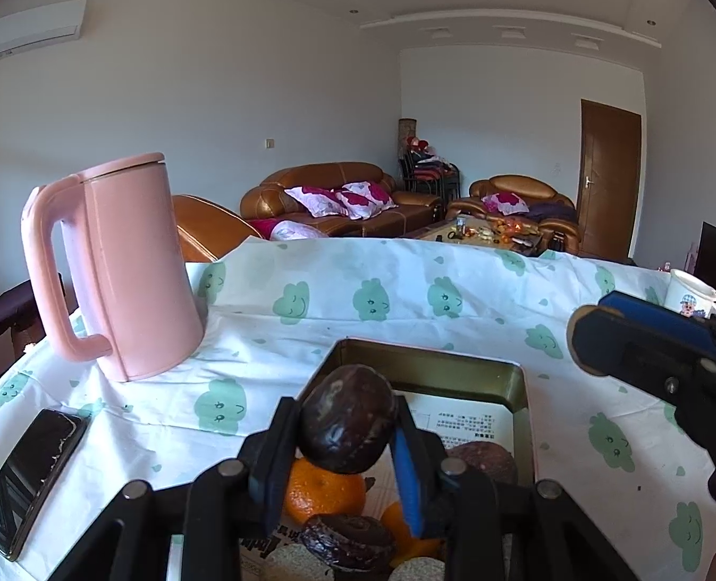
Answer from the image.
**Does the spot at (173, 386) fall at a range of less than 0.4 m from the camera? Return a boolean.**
true

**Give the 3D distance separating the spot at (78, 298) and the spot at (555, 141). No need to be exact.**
approx. 4.7 m

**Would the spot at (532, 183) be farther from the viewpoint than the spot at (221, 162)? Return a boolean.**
true

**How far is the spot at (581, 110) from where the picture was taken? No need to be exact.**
approx. 3.0 m

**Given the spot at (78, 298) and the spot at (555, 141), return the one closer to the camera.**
the spot at (78, 298)

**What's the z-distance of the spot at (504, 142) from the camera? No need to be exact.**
approx. 3.7 m

